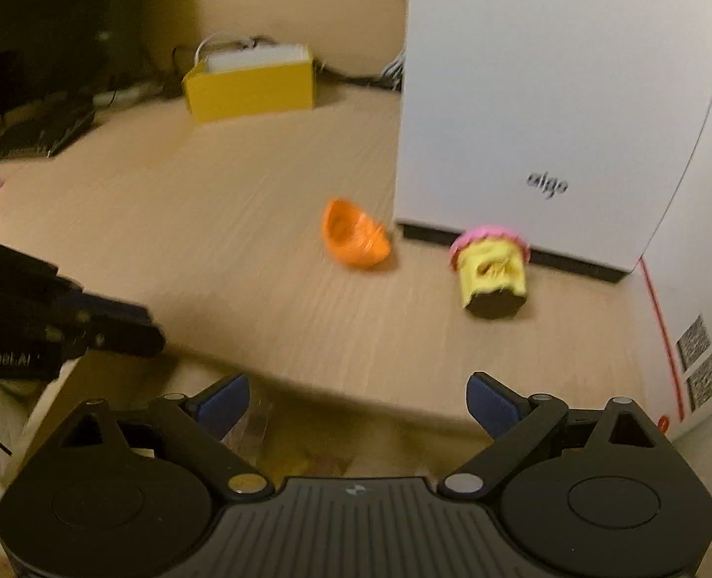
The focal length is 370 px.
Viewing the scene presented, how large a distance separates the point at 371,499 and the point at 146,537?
37 millimetres

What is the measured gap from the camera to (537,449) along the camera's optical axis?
66 millimetres

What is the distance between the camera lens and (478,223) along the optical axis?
0.239 meters

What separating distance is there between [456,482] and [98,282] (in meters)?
0.327

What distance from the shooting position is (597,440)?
0.062 m

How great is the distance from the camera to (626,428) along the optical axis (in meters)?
0.070

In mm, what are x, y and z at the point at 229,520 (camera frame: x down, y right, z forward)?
(36, -20, 46)

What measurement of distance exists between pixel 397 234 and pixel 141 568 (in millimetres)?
274

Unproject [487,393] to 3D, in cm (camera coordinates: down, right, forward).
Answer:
(3.3, 4.2, 10.8)

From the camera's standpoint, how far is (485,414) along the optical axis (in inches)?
4.26

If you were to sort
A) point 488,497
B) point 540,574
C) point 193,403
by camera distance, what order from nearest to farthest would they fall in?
1. point 540,574
2. point 488,497
3. point 193,403

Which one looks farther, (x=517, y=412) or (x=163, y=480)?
(x=517, y=412)

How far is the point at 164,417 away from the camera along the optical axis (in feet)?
0.248

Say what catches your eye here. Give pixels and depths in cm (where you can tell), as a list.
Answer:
- light wood-grain table (194, 233)
- orange plastic cup-shaped toy (355, 241): 24.8 cm
- white computer case (549, 105)
- white insert (259, 57)

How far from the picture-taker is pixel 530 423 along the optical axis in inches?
2.94

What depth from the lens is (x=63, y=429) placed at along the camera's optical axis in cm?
6.1

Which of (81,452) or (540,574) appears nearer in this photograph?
(540,574)
